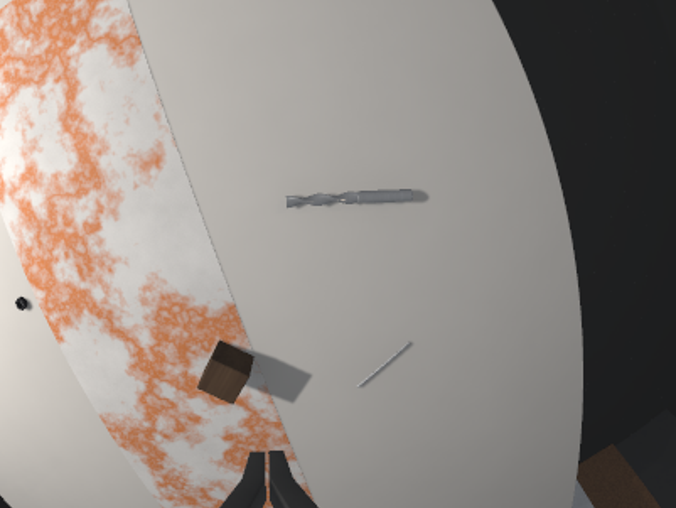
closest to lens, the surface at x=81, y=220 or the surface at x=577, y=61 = The surface at x=81, y=220.
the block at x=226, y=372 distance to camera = 12.3 inches.
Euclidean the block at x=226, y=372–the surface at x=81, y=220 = 7.7 inches.
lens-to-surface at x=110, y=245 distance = 12.2 inches.
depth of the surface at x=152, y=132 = 11.3 inches.
